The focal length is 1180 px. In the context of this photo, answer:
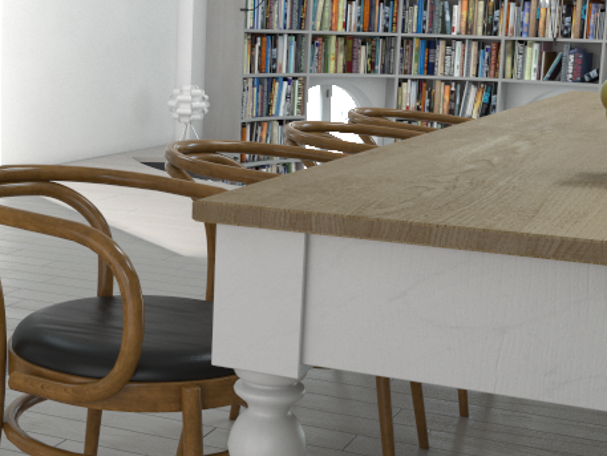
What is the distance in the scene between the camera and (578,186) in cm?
167

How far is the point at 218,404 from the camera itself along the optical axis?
187cm

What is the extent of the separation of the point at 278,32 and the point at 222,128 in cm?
102

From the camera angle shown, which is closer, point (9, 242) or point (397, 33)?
point (9, 242)

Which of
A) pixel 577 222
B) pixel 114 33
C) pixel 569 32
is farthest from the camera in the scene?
pixel 569 32

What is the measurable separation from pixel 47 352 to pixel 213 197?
0.60 meters

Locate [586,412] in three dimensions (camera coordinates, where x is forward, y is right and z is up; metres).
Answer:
(3.27, 0.76, -0.50)

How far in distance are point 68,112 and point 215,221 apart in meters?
7.08

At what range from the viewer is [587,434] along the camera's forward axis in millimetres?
3100

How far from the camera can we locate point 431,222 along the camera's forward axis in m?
1.30

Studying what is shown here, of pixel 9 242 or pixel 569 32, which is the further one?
pixel 569 32

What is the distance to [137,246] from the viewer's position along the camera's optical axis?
5294mm

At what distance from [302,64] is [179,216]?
480 centimetres

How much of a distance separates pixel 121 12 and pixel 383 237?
7838 mm

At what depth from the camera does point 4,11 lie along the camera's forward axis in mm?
7380

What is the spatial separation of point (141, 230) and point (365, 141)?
204cm

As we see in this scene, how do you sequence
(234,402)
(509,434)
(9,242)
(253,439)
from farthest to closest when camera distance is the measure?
(9,242) > (509,434) > (234,402) > (253,439)

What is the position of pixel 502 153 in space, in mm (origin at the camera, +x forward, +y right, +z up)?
(2085, 342, 128)

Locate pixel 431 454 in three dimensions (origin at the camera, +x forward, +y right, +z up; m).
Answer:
(2.88, 0.31, -0.55)

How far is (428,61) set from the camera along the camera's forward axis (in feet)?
36.8

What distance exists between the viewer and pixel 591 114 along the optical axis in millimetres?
3183

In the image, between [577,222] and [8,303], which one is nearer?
[577,222]

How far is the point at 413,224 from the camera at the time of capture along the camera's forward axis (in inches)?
51.4
